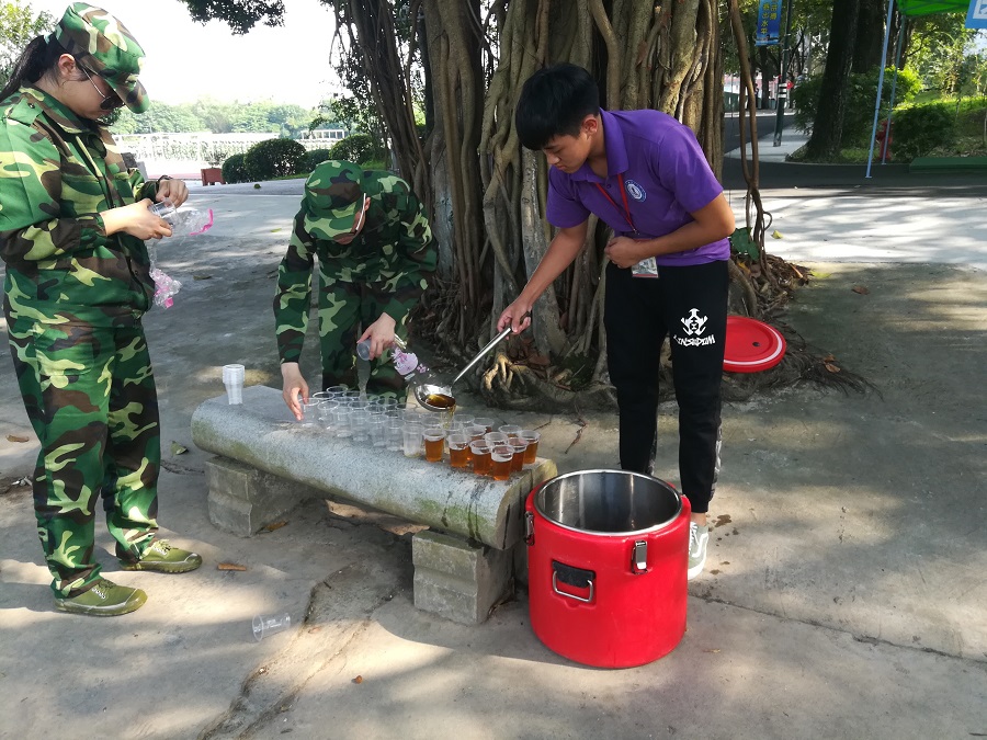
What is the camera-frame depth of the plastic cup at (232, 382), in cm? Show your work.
Opposite edges: (233, 363), (233, 405)
Physical span across the line of sight: about 15.0 cm
Span in the image = 405 - 363 = 42 px
Focal length: about 740 px
Depth = focal length * physical span / span in the image = 740 * 15.0 / 42 = 264.3 cm
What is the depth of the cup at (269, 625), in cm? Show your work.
Opposite edges: (252, 632), (290, 616)
Physical span across the line of sight: about 11.4 cm
Span in the image = sqrt((290 - 252)^2 + (632 - 616)^2) = 41 px
Depth = focal length * physical span / span in the image = 740 * 11.4 / 41 = 205.8 cm
